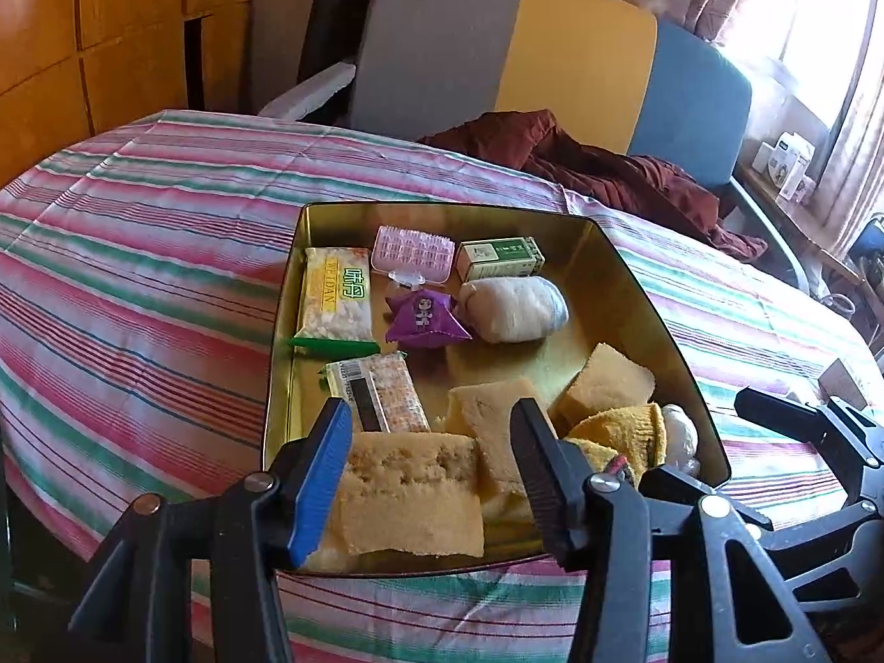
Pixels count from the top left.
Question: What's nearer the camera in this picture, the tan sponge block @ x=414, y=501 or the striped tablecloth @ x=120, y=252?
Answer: The tan sponge block.

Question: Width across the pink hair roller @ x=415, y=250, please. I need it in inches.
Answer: 2.6 inches.

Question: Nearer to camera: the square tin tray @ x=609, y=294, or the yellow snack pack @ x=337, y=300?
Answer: The yellow snack pack.

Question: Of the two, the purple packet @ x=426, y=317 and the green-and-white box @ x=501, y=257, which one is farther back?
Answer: The green-and-white box.

